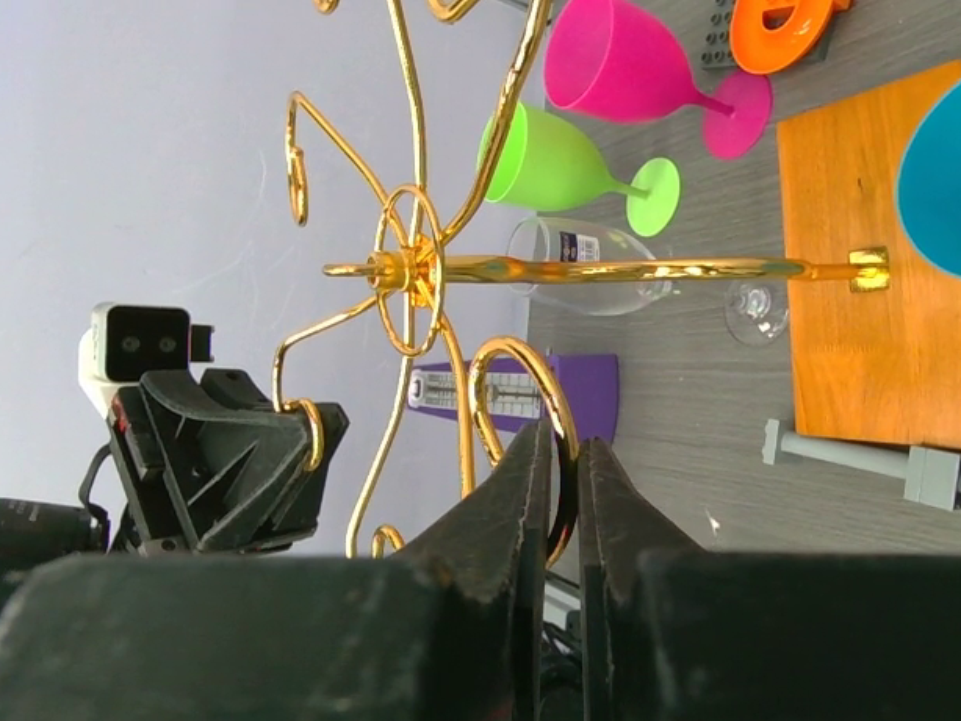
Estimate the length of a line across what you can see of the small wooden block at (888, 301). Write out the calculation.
Real size ≈ 22.0 cm
Edges: (875, 90), (898, 442)
Apparent size = √((898 - 875)² + (442 - 90)²) = 353 px
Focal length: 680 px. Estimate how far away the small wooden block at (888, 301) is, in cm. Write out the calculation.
Distance from the camera = focal length × real size / apparent size = 680 × 22.0 / 353 = 42.4 cm
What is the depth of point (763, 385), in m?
0.523
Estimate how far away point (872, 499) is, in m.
0.441
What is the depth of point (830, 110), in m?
0.445
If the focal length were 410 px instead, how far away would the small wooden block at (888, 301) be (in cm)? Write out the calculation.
Distance from the camera = focal length × real size / apparent size = 410 × 22.0 / 353 = 25.6 cm
